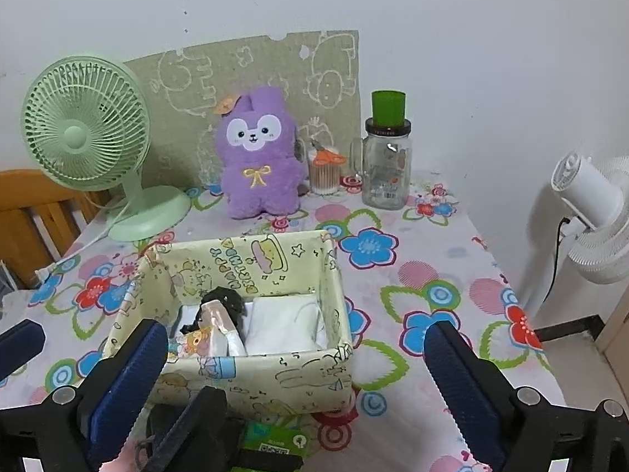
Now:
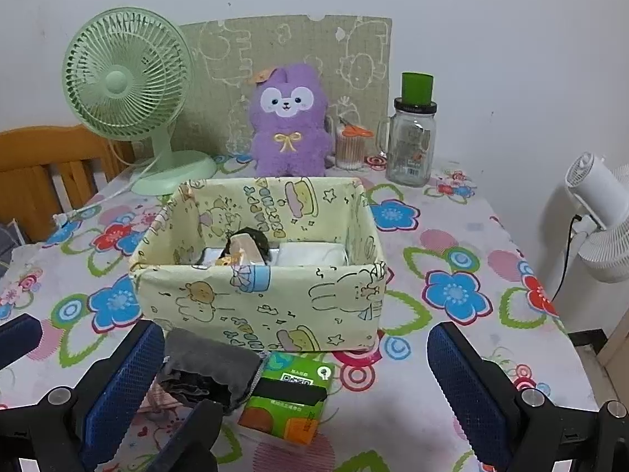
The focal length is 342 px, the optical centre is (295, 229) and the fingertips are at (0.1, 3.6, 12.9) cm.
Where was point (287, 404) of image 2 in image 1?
out of view
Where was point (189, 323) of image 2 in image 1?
[169, 400]
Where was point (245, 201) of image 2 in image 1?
[212, 263]
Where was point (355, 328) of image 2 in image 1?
[327, 397]
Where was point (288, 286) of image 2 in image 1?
[254, 374]
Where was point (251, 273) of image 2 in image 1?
[217, 365]
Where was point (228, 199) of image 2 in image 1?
[196, 261]
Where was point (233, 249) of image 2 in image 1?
[204, 317]
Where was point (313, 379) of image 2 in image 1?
[289, 448]
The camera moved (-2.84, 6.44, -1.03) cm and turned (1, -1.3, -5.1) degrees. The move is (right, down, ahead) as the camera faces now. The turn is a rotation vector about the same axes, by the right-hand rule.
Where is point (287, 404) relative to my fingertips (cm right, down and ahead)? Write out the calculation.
Match in image 1: out of view, so can't triangulate
Depth by eye ≈ 21.8 cm
Right of the camera ≈ -0.6 cm
Down from the camera ≈ 12.3 cm
From the fingertips = (right, down, depth) - fingertips = (-0.6, 12.3, 21.8) - (0.1, 3.6, 12.9) = (-0.7, 8.7, 8.9) cm
Would the fingertips close on that exact spot? no
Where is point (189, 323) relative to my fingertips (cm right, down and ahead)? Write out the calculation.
Match in image 1: (169, 400)
Lens distortion: too large to triangulate
Depth by eye ≈ 26.2 cm
Right of the camera ≈ -8.6 cm
Down from the camera ≈ 7.6 cm
From the fingertips = (right, down, depth) - fingertips = (-8.6, 7.6, 26.2) - (0.1, 3.6, 12.9) = (-8.7, 4.0, 13.3) cm
Would the fingertips close on that exact spot? no
